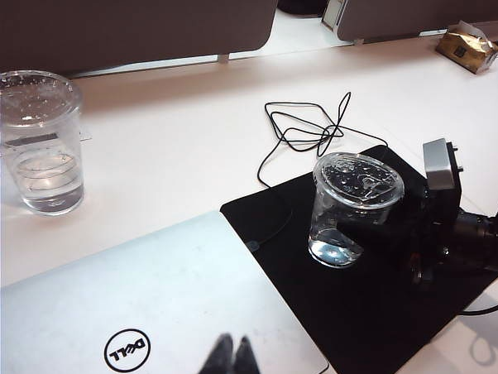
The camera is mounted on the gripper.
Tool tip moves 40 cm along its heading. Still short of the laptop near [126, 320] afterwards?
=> Nope
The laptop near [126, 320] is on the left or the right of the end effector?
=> left
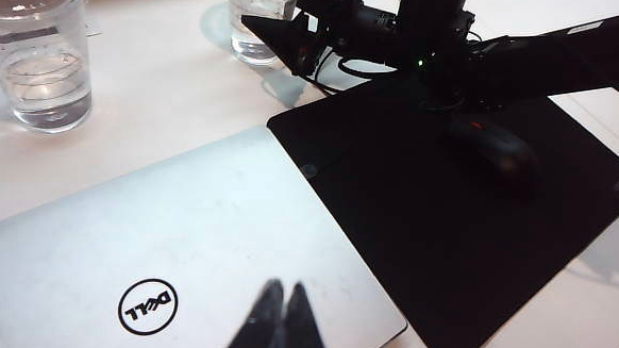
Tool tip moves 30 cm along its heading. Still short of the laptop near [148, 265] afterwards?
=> Nope
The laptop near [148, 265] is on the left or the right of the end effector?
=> left
